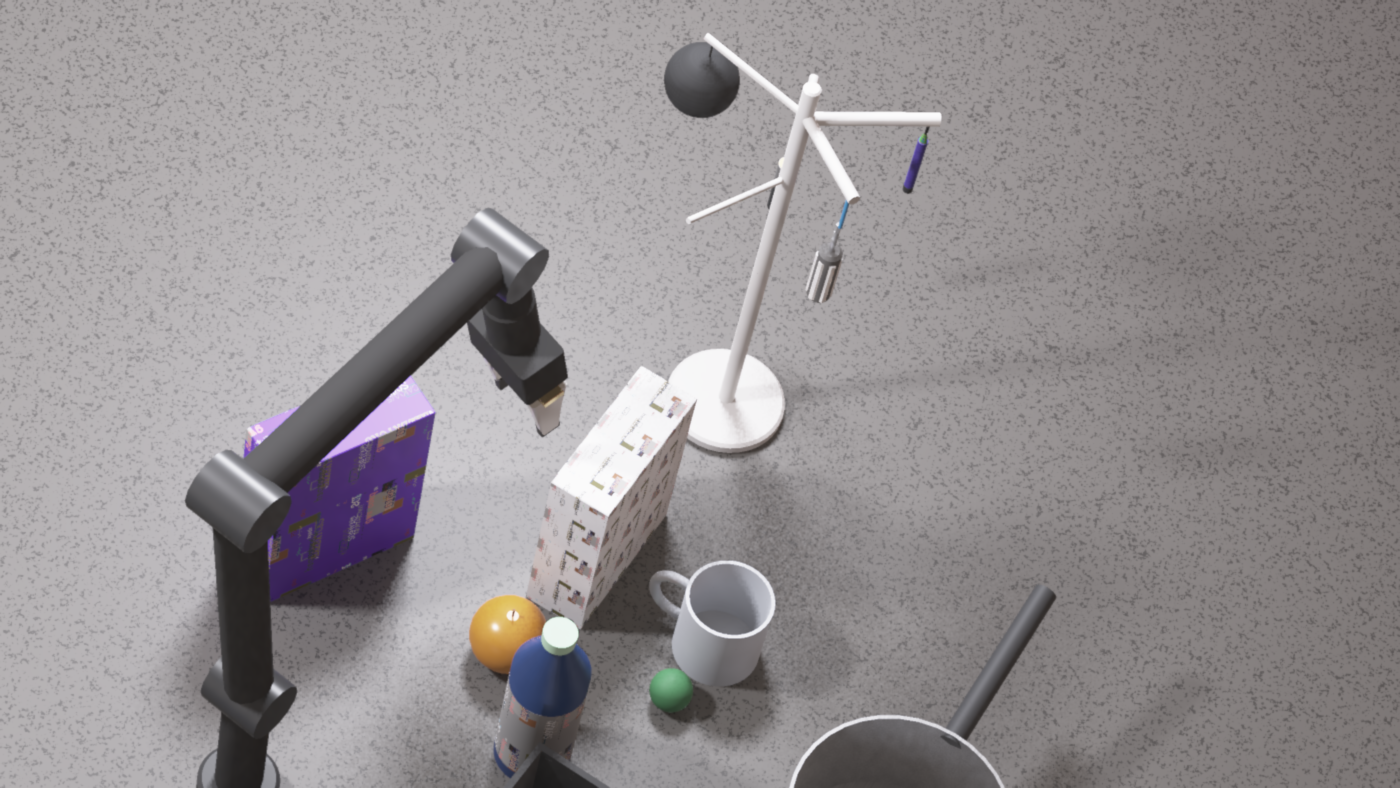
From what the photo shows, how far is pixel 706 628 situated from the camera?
3.585 metres

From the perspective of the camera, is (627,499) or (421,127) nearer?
(627,499)

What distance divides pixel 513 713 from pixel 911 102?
904 mm

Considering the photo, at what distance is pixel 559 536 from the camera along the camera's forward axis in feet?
11.718

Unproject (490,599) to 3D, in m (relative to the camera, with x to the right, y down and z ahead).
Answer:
(-0.189, 0.185, 3.613)

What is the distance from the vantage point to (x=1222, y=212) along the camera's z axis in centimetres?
405.5

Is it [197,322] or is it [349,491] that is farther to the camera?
[197,322]

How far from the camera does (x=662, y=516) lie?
12.257 feet

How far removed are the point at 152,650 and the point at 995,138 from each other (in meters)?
1.045

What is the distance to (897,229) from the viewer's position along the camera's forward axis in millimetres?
3980

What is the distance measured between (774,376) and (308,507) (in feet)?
1.752

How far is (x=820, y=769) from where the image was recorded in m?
3.561

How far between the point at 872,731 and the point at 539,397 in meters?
0.432

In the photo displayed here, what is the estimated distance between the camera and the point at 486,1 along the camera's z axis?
13.333 feet

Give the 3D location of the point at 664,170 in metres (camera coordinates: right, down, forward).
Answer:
(-0.035, -0.222, 3.977)

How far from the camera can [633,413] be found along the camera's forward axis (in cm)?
356.9

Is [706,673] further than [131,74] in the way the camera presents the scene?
No
